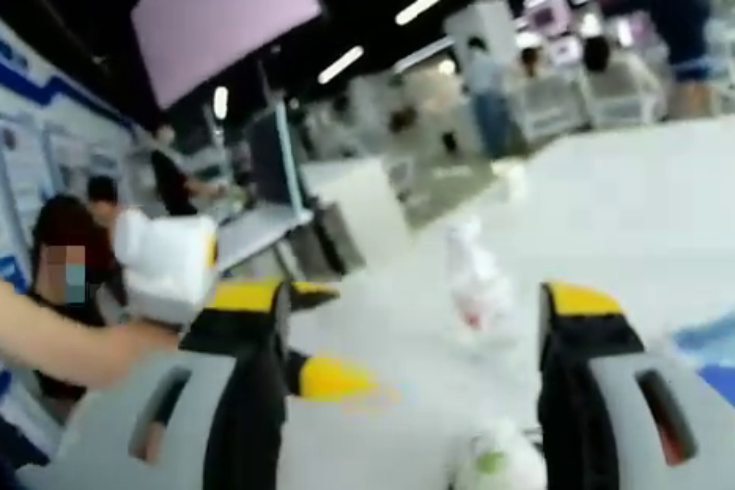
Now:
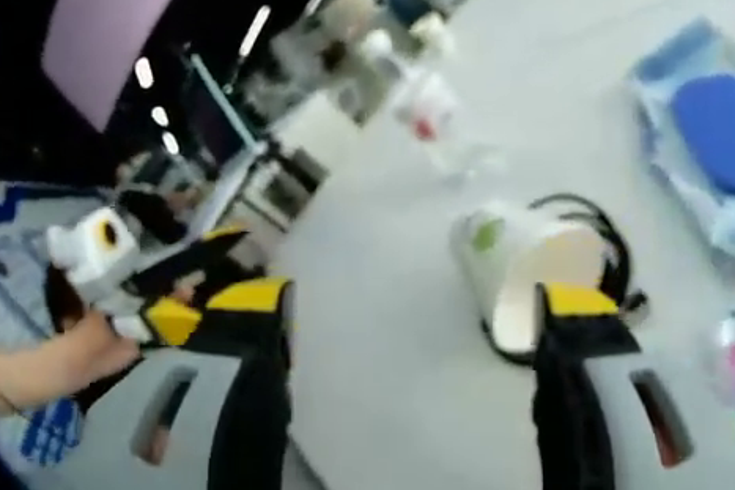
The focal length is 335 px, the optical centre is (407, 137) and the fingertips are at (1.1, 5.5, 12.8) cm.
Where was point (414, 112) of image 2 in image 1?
[470, 306]
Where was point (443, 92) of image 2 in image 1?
[505, 294]
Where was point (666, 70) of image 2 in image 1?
[697, 345]
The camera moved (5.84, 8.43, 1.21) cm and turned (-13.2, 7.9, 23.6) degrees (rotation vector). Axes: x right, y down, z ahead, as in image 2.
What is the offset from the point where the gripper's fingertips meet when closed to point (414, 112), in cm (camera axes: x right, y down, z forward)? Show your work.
Same point in image 1: (470, 306)
Lens distortion: too large to triangulate
Estimated depth ≈ 30.8 cm
Right of the camera = (x - centre x) * depth / focal length = (414 - 407) * 30.8 / 335 = 0.6 cm
Down from the camera = (y - centre y) * depth / focal length = (112 - 137) * 30.8 / 335 = -2.3 cm
From the fingertips = (right, down, depth) - fingertips = (0.6, -2.3, 30.8) - (1.1, 5.5, 12.8) = (-0.5, -7.8, 18.0) cm
Is that point where the fingertips would close? no
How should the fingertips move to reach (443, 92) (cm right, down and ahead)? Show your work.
Same point in image 1: (505, 294)
Lens distortion: too large to triangulate
Estimated depth ≈ 30.9 cm
Right of the camera = (x - centre x) * depth / focal length = (443 - 407) * 30.9 / 335 = 3.3 cm
Down from the camera = (y - centre y) * depth / focal length = (92 - 137) * 30.9 / 335 = -4.2 cm
From the fingertips = (right, down, depth) - fingertips = (3.3, -4.2, 30.9) - (1.1, 5.5, 12.8) = (2.2, -9.7, 18.1) cm
Is that point where the fingertips would close? no
